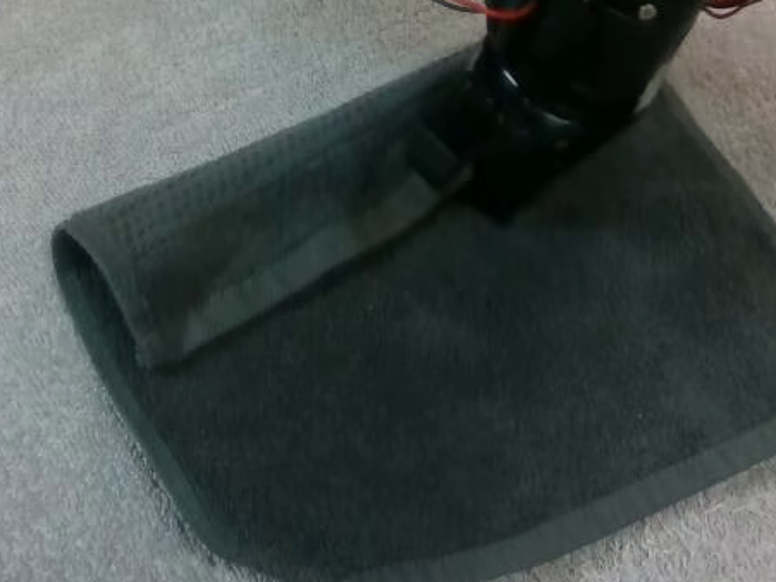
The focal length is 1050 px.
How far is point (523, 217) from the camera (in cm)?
44.8
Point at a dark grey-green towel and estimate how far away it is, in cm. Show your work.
Position in the image: (393, 395)
Opposite edges: (148, 456), (757, 202)
Apparent span = √((757 − 148)² + (456 − 202)²) = 660 px
Actual span ≈ 28.0 cm
Distance = focal length × actual span / apparent span = 1050 × 28.0 / 660 = 44.5 cm
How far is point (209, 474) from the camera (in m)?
0.398
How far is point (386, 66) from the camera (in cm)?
44.8
